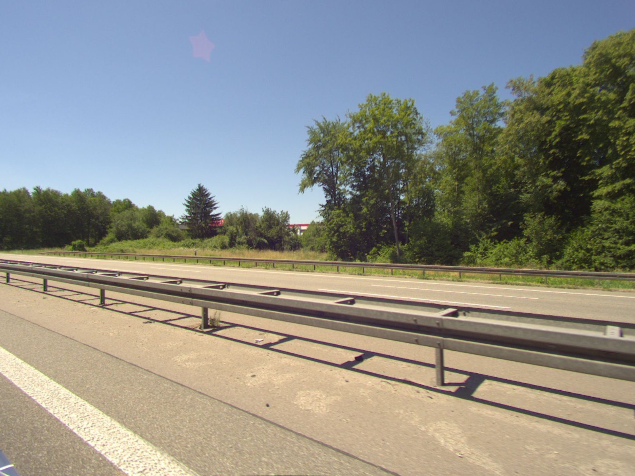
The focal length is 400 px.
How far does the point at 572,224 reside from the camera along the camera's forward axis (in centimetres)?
4117

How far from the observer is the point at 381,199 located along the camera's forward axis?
48158mm

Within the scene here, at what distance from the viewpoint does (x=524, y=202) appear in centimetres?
4382

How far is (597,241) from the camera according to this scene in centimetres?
3286

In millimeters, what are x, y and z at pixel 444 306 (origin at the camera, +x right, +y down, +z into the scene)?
(3177, 1660, 10213)

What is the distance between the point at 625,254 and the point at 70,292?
117 feet

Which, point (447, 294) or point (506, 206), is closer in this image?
point (447, 294)

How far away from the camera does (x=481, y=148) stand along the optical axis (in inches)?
1607

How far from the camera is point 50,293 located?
37.2 feet

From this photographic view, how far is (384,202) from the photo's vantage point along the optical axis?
50.2m

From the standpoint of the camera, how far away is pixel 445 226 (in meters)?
43.6

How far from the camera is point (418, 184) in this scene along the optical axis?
2321 inches

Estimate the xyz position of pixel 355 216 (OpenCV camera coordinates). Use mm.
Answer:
(4527, -2451, 47768)

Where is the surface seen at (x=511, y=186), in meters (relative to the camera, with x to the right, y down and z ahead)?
(21.47, -5.58, 45.70)

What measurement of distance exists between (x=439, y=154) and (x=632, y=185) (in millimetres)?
19002

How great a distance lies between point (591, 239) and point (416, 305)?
30.5 m

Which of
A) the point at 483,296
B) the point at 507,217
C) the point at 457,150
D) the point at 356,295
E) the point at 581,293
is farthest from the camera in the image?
the point at 457,150

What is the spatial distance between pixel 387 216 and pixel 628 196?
23.1m

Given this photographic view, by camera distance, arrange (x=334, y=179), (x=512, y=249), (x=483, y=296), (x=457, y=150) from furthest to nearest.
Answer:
(x=334, y=179) > (x=457, y=150) > (x=512, y=249) > (x=483, y=296)

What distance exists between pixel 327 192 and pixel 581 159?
85.8 feet

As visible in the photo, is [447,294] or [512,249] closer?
[447,294]

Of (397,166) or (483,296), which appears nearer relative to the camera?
(483,296)

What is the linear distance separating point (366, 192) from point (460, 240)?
1318 cm
